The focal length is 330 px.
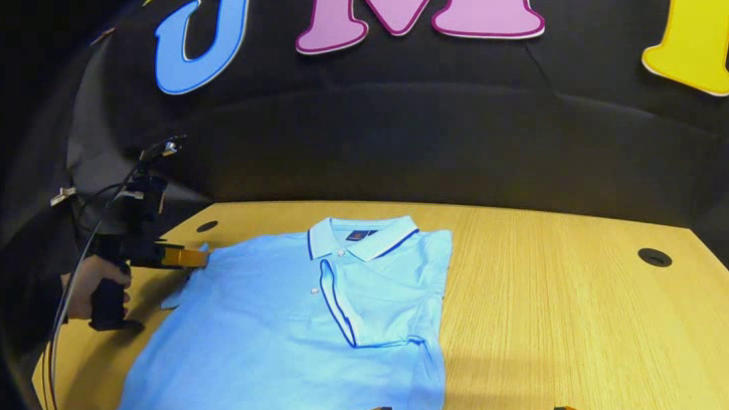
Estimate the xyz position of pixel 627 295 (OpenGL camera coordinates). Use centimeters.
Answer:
(26.9, -9.8, -23.7)

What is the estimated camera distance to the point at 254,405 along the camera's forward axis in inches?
8.29

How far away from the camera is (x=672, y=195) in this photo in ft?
1.151

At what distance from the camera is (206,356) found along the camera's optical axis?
0.275 metres

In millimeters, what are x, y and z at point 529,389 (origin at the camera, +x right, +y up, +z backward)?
(113, -152, -174)

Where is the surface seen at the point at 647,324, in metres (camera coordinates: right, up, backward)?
(0.258, -0.117, -0.193)

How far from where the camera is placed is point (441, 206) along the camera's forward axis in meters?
0.543

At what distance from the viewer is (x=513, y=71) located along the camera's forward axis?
0.376 metres

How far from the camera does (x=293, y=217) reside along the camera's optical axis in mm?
608

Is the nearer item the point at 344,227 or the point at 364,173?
the point at 344,227

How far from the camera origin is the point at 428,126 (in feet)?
1.559

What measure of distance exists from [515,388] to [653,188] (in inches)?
17.50

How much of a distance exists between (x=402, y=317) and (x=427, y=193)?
0.327m

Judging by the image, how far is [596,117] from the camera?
1.173ft

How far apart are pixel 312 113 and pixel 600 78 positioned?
17.42 inches

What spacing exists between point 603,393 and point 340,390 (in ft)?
0.682

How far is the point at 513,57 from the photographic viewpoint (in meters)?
0.366

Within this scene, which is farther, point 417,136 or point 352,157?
point 352,157

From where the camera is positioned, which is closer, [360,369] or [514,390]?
[514,390]

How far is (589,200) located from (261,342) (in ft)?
1.711

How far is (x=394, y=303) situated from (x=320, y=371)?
10.6cm
